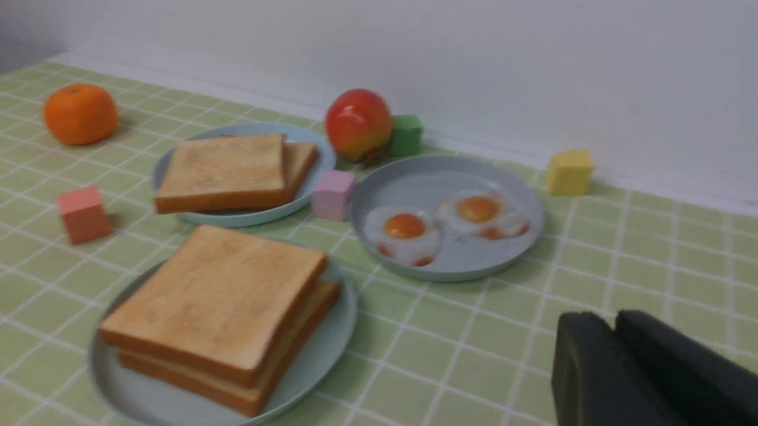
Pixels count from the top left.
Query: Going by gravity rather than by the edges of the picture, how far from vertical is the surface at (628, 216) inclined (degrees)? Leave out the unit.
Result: 90
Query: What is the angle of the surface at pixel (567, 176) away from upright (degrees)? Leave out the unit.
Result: 1
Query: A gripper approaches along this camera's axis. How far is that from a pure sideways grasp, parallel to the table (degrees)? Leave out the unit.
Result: 37
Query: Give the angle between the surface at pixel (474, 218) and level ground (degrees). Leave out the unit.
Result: 13
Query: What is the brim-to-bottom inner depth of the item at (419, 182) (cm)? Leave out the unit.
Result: 1.6
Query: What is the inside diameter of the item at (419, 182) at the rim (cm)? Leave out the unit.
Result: 17.6
